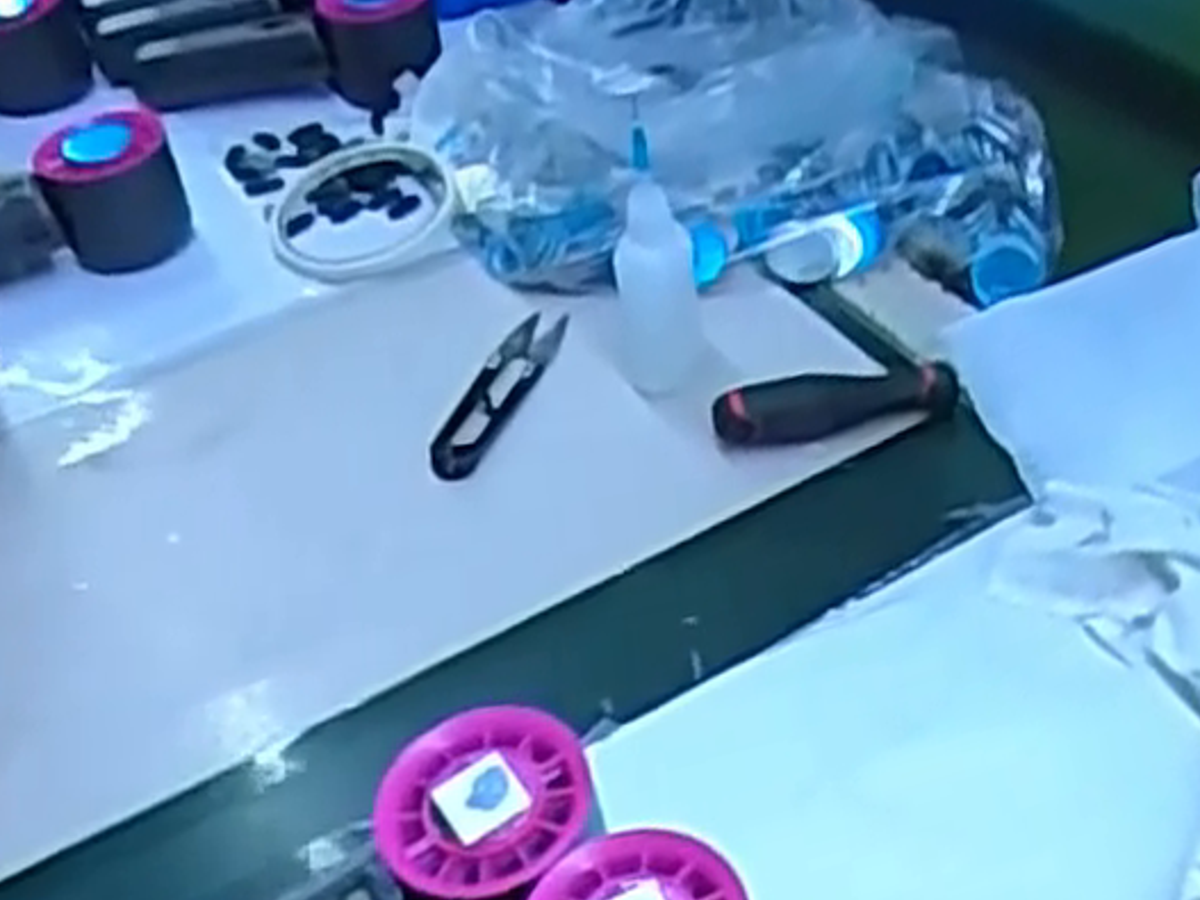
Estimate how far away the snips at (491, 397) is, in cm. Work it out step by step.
Opposite edges: (561, 314), (440, 480)
Real span ≈ 8.0 cm
Apparent span = √((561 − 440)² + (480 − 314)²) = 205 px
Focal length ≈ 1670 px
Distance from the camera = focal length × real span ÷ apparent span = 1670 × 8.0 ÷ 205 = 65.2 cm
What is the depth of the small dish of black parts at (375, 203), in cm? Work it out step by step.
Opposite edges: (271, 211), (455, 211)
Real span ≈ 8.4 cm
Apparent span = 455 − 271 = 184 px
Distance from the camera = focal length × real span ÷ apparent span = 1670 × 8.4 ÷ 184 = 76.2 cm
